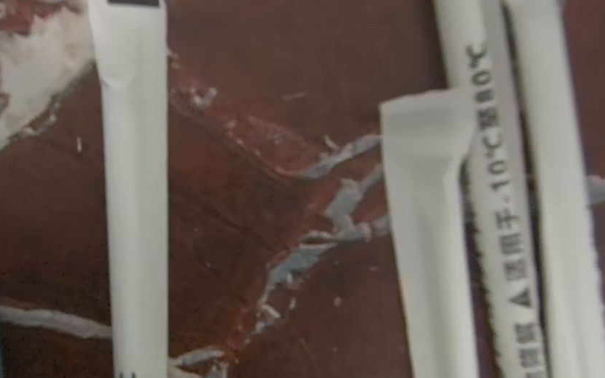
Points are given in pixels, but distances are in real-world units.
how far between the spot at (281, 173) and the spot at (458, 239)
Approximately 0.037m.
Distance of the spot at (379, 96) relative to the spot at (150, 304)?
Approximately 0.059m.
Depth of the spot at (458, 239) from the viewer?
Approximately 0.107m.
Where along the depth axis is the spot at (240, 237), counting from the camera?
Approximately 0.099m.
